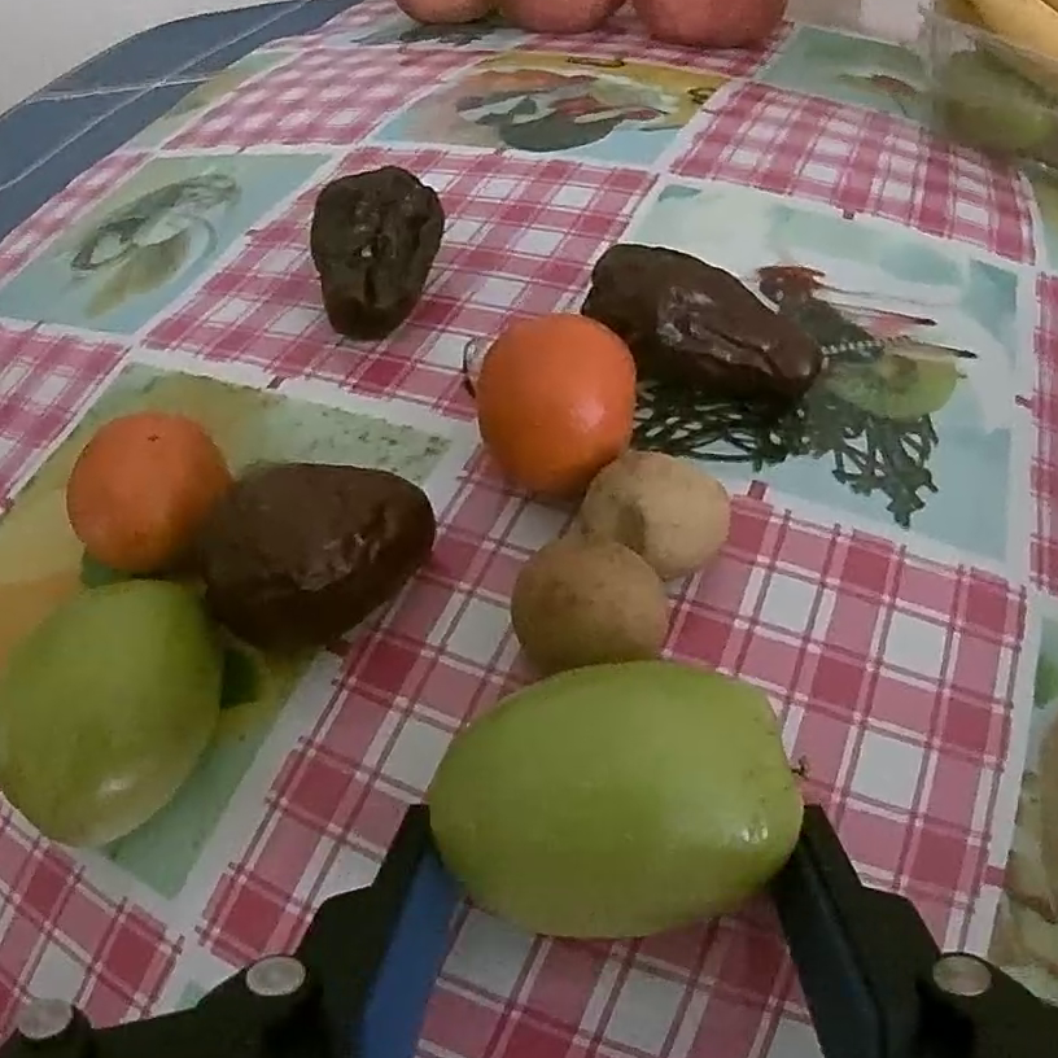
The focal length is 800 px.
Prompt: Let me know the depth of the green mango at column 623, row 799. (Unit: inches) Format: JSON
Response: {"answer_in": 3.7}

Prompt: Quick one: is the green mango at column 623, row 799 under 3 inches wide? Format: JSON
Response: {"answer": true}

